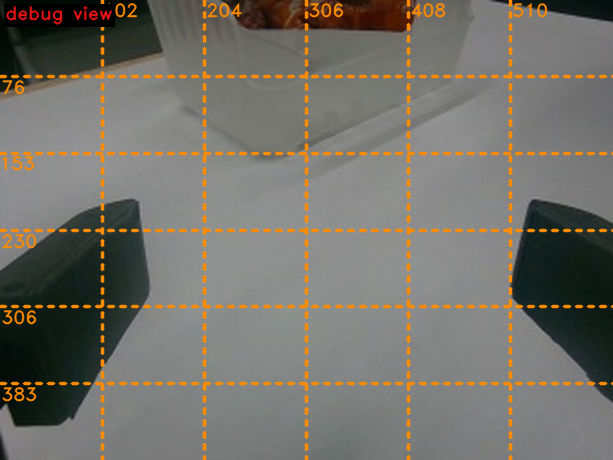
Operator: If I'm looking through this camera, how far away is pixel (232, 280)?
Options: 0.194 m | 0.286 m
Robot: 0.194 m
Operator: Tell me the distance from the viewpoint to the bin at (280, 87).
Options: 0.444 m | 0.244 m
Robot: 0.244 m
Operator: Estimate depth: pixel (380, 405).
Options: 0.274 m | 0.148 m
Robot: 0.148 m
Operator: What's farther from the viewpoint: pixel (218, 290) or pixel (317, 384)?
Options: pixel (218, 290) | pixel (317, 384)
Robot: pixel (218, 290)
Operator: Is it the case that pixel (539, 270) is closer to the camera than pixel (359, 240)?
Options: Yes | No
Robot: Yes
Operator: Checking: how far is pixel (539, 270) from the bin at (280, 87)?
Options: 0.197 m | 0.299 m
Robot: 0.197 m
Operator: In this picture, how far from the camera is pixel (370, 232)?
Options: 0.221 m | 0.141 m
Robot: 0.221 m
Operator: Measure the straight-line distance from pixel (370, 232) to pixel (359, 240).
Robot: 0.009 m
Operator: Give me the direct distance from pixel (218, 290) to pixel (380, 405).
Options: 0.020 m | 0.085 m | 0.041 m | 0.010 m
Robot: 0.085 m
